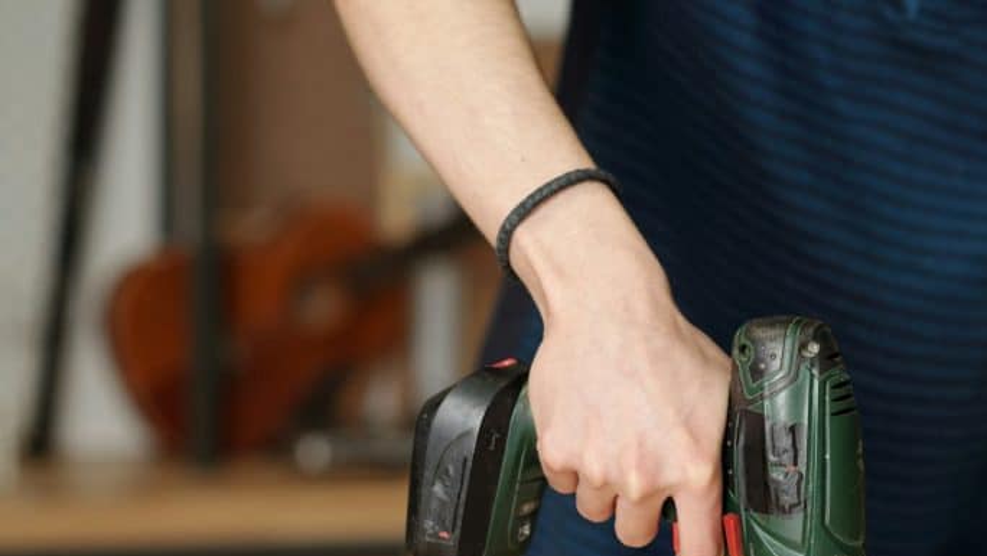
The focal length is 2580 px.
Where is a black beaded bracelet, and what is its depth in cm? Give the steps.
Position in the image: (538, 201)
Opposite edges: (494, 249), (598, 168)
Size in pixels = sqrt((598 - 494)^2 + (249 - 168)^2) = 132 px
True size ≈ 5.6 cm
Distance = focal length * true size / size in pixels = 2580 * 5.6 / 132 = 109.5 cm
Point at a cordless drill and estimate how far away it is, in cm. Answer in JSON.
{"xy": [759, 507], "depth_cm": 104.4}
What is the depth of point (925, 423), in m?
1.46
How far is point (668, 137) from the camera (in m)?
1.37
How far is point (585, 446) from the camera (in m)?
1.05
